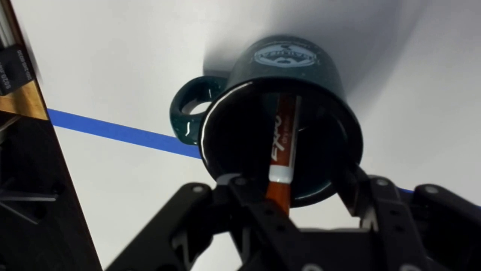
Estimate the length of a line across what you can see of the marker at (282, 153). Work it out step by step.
Physical span ≈ 1.6 cm
Edge pixels: (271, 153), (295, 155)
Span in pixels = √((295 − 271)² + (155 − 153)²) = 24 px
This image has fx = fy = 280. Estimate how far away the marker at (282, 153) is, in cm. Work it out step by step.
Depth = focal length × physical span / span in pixels = 280 × 1.6 / 24 = 18.7 cm
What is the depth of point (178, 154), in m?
0.314
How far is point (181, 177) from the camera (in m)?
0.337
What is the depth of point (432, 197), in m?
0.112
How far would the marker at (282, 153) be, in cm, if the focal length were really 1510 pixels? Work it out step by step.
Depth = focal length × physical span / span in pixels = 1510 × 1.6 / 24 = 100.7 cm
